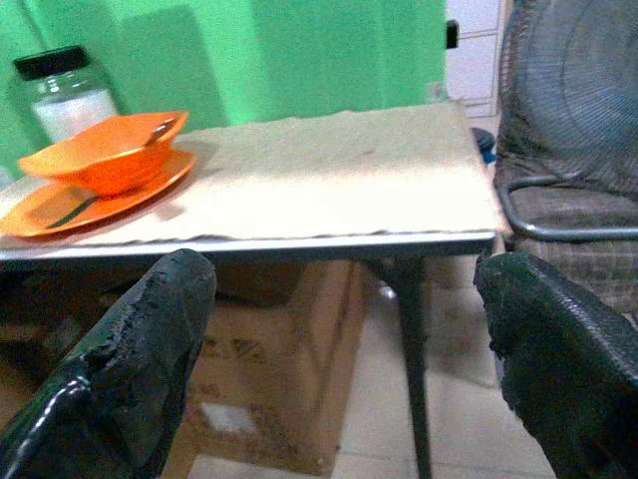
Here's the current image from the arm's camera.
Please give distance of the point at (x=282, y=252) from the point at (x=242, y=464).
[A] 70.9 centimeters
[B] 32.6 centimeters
A
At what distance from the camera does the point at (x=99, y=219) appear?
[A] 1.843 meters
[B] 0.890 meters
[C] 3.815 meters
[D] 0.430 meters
D
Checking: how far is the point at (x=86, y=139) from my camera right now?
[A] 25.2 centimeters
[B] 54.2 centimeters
B
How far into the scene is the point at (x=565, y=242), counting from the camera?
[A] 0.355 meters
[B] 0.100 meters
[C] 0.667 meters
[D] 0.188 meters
C
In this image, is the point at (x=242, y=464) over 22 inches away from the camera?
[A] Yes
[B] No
A
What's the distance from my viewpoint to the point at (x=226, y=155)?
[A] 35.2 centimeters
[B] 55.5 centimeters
B
